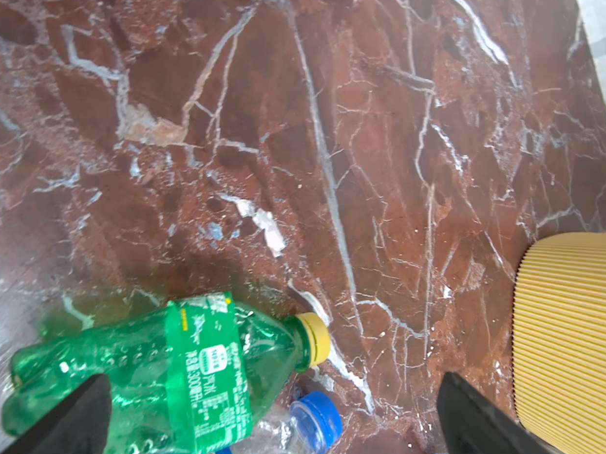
Depth of point x=216, y=332 from the viewer?
=> About 6.6 in.
Is point x=122, y=357 farther from the camera than point x=200, y=278, or is it the other way around?
=> My answer is point x=200, y=278.
What's the depth to point x=220, y=323?
=> It's about 6.7 in away.
From where this photo was taken, how far away is point x=169, y=159?
=> It's 7.1 in away.
